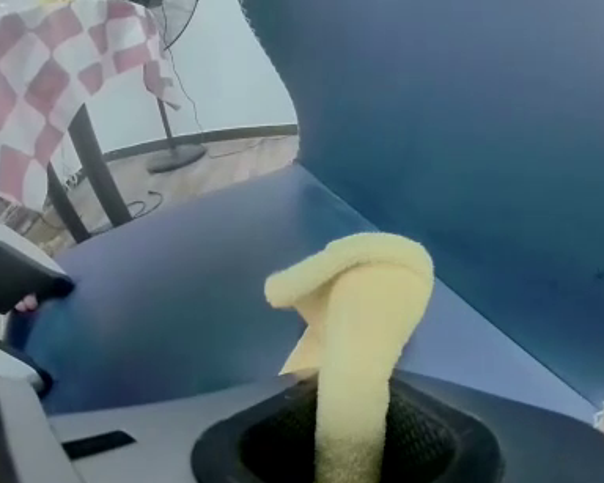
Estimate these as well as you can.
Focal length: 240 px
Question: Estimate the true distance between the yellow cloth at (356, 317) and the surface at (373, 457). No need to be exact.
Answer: Roughly 6 centimetres.

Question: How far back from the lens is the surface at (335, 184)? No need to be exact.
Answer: Roughly 24 centimetres.

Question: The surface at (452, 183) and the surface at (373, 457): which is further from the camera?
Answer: The surface at (452, 183).

